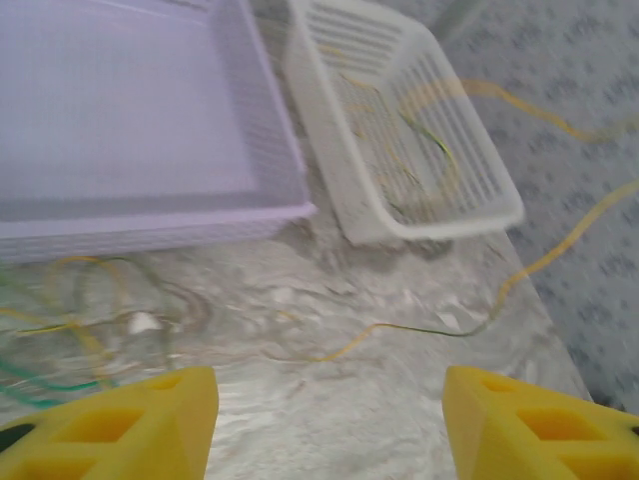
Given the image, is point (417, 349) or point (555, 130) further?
point (555, 130)

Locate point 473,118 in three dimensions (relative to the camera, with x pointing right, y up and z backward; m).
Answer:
(0.214, 0.175, -0.558)

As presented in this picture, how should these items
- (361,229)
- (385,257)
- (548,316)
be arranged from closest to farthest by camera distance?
(361,229) → (385,257) → (548,316)

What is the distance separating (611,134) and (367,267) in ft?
1.45

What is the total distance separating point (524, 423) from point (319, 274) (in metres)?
0.37

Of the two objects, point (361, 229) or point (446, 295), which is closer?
point (361, 229)

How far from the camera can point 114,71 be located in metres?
0.41

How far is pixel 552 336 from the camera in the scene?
1.991 feet

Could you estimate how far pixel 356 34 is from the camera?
1.835 ft

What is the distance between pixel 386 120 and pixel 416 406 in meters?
0.42

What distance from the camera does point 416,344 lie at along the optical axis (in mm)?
462

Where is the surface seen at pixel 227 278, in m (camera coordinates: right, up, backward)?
(-0.094, -0.036, -0.377)

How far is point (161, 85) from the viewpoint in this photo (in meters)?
0.43

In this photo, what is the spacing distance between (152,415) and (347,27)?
1.912 feet

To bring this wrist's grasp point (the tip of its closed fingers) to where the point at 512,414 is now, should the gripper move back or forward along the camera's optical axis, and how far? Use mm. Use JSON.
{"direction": "back", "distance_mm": 26}

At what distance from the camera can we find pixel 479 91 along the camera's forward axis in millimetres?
743

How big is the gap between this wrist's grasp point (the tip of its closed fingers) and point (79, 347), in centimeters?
27.7

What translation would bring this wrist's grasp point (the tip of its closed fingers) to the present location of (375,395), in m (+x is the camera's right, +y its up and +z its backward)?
(0.052, -0.125, -0.312)

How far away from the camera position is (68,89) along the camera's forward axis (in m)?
0.37

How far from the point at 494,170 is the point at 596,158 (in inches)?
8.31

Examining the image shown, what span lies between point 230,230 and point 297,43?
255 mm

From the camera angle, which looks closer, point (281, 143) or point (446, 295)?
point (281, 143)

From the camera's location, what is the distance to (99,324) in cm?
30.6

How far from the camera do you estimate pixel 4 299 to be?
282 mm

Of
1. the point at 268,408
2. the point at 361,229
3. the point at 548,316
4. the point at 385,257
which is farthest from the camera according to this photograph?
the point at 548,316

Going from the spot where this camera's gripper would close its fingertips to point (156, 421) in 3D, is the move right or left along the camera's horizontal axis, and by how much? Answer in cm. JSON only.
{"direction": "left", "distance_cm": 3.0}

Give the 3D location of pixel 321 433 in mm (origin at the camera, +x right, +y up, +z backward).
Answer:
(-2, -177, -359)
